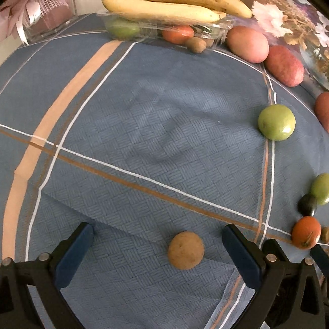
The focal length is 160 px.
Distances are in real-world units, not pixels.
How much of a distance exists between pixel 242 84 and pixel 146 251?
0.208 meters

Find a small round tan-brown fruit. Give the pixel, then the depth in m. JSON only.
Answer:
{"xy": [186, 250], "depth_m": 0.088}

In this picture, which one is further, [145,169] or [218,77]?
[218,77]

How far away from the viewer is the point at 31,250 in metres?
0.086

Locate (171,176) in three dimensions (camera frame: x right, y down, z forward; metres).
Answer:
(0.006, 0.009, 0.119)

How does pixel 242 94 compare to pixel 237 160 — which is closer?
pixel 237 160

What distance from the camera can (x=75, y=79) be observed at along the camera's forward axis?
143mm

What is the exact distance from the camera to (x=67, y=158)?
115 mm

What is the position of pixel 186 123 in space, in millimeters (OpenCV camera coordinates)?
(19, -36, 134)

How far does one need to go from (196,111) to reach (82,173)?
114 millimetres

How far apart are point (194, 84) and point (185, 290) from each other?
0.639ft

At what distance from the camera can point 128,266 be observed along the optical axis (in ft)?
0.313

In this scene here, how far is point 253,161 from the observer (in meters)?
0.131

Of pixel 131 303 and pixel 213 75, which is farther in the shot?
pixel 213 75

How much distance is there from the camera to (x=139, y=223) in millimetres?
106

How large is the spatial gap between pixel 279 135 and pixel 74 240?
192 mm

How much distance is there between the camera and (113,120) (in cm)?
12.9

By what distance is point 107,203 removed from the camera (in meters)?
0.108
